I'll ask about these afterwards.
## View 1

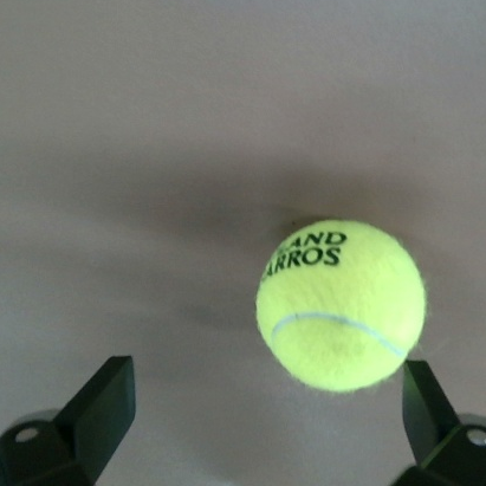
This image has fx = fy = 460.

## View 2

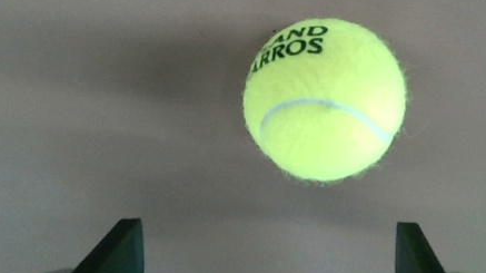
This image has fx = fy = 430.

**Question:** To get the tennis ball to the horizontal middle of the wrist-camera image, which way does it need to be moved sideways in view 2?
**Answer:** left

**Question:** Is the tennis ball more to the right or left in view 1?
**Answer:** right

